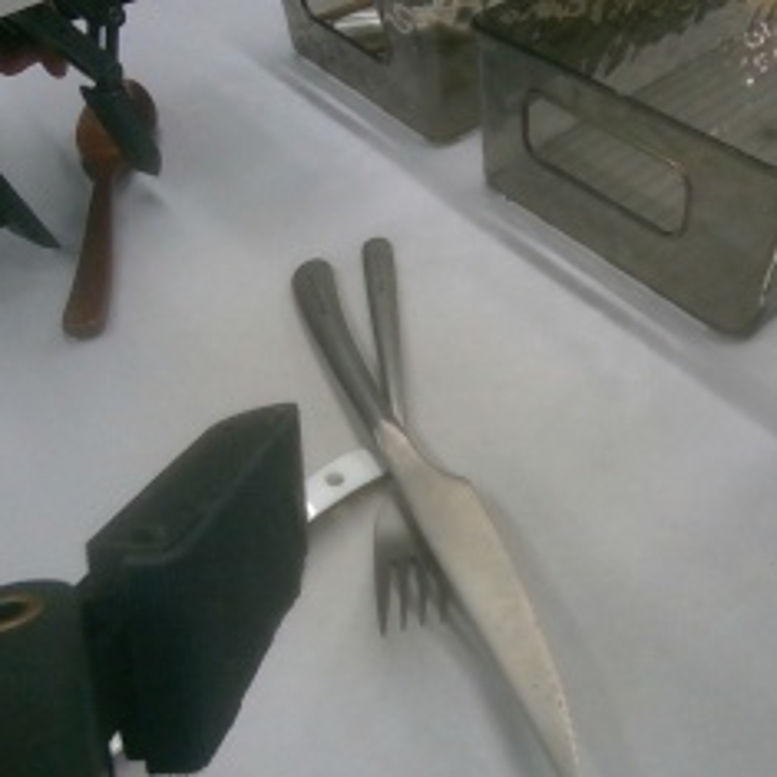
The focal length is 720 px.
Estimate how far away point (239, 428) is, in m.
0.091
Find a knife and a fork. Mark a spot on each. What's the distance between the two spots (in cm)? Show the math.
Knife: at (438, 497), depth ≈ 22.4 cm
Fork: at (408, 573), depth ≈ 22.0 cm
Offset in the image plane ≈ 2.4 cm
Depth offset = 22.4 - 22.0 = 0.4 cm
Distance = √(offset in the image plane² + depth offset²) = √(2.4² + 0.4²) = 2.4 cm
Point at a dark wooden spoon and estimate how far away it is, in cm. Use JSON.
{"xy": [100, 160], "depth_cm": 35.7}
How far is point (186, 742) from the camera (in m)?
0.071
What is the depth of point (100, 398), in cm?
27.4
